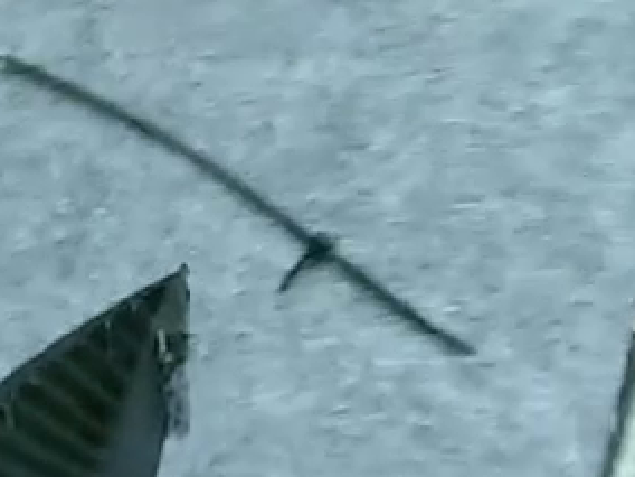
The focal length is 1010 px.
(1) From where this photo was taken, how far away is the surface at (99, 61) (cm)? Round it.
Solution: About 19cm
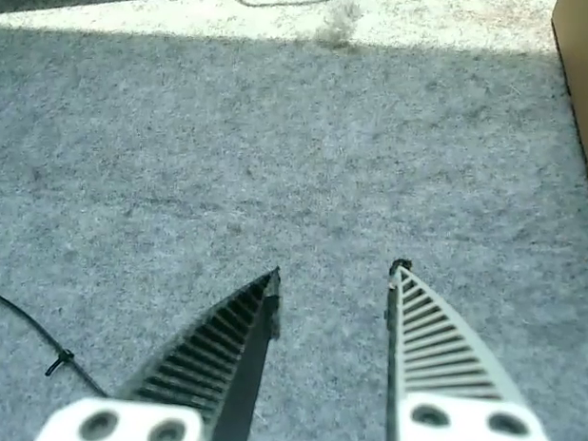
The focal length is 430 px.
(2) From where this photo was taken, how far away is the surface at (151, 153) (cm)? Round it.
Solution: About 25cm
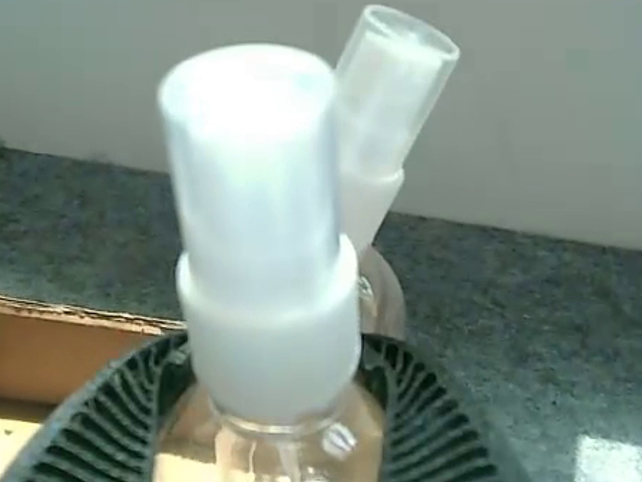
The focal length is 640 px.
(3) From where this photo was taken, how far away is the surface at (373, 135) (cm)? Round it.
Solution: About 11cm
